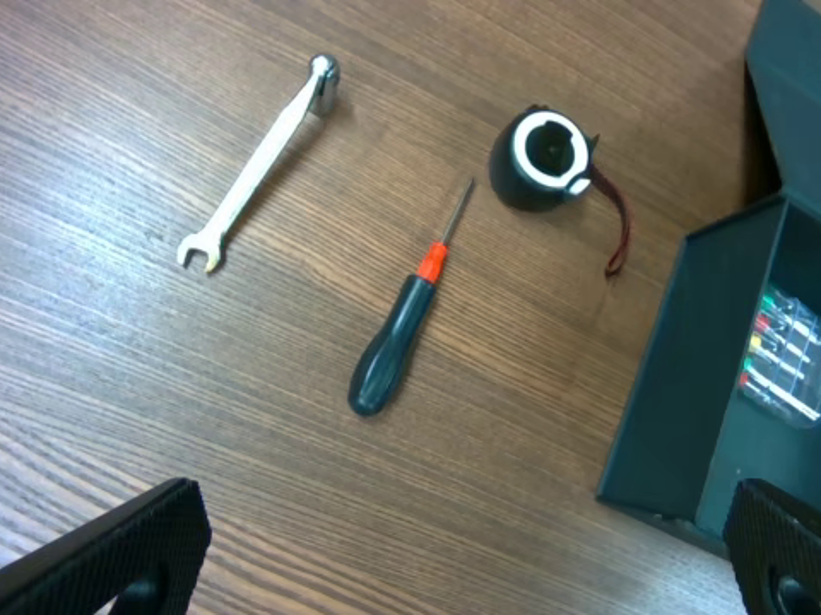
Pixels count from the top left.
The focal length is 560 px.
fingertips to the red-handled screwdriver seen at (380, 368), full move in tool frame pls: left by 4.5 centimeters, down by 7.7 centimeters, forward by 16.7 centimeters
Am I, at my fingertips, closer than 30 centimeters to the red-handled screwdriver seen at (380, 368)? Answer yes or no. yes
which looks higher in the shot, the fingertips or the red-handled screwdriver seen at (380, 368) the red-handled screwdriver seen at (380, 368)
